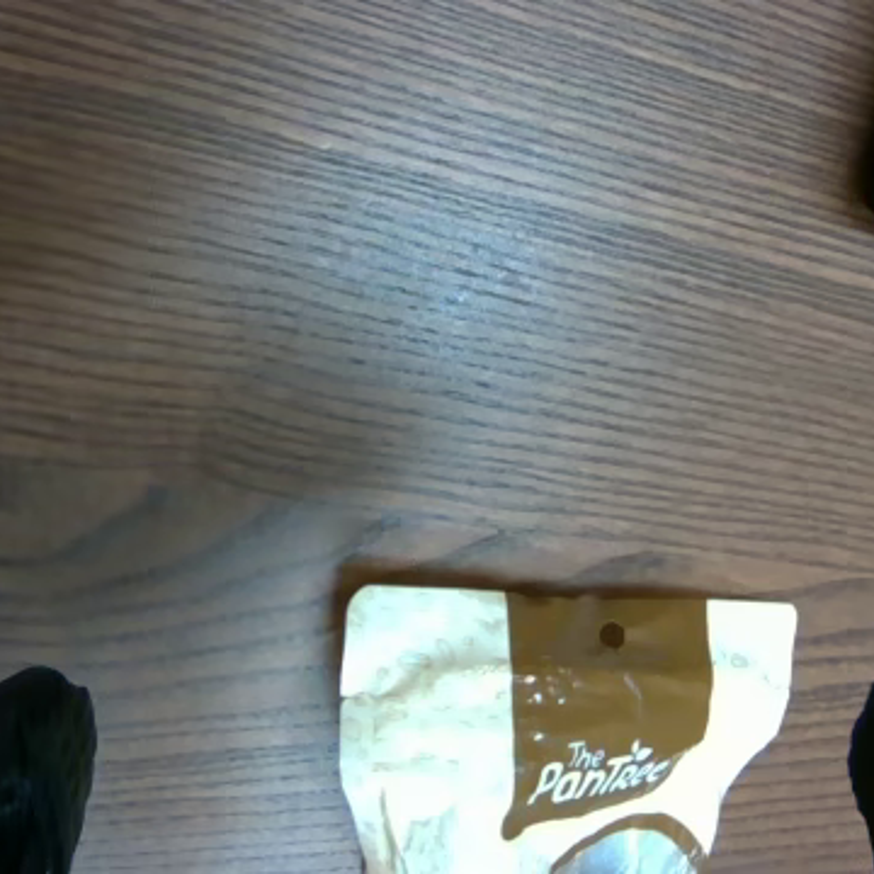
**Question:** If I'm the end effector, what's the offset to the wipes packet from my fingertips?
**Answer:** 0.026 m to the right, 0.085 m down, 0.082 m forward

